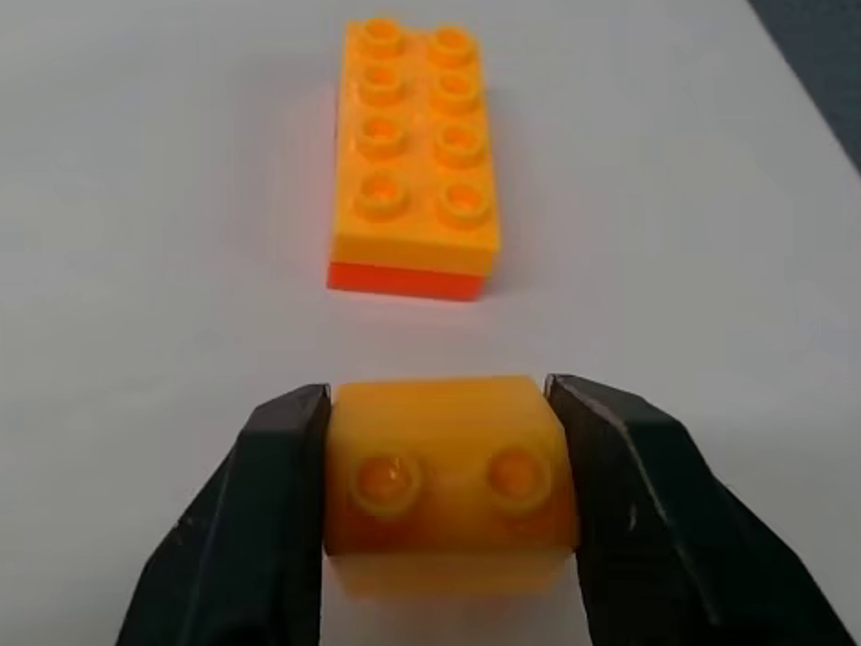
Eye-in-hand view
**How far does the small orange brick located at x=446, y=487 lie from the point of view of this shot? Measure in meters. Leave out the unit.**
0.082

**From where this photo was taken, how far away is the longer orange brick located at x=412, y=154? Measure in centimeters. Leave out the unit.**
14.5

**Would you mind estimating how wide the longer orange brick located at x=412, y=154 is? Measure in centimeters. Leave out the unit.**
3.2

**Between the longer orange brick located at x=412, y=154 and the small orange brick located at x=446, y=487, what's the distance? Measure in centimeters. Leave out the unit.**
8.3

